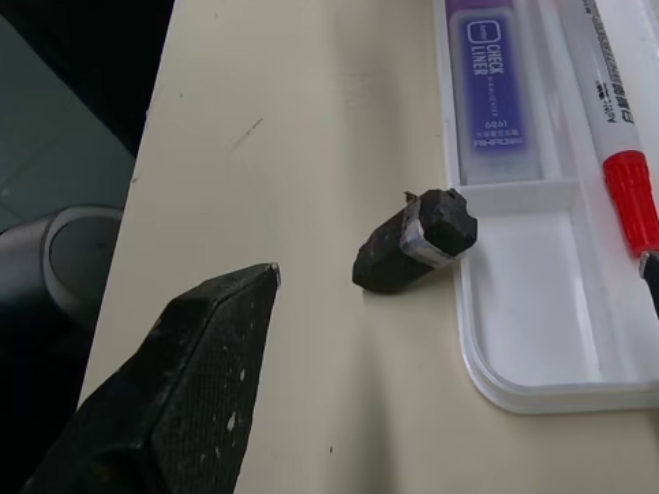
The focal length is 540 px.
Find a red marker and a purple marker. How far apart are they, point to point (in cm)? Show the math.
Red marker: at (610, 118), depth: about 18.0 cm
Purple marker: at (497, 152), depth: about 16.5 cm
Gap across the image: about 4.3 cm
Depth gap = 18.0 - 16.5 = 1.5 cm
Straight-line distance = sqrt(gap across the image^2 + depth gap^2) = sqrt(4.3^2 + 1.5^2) = 4.6 cm
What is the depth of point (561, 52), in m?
0.206
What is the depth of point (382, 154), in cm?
21.5
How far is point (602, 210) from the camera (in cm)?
17.7
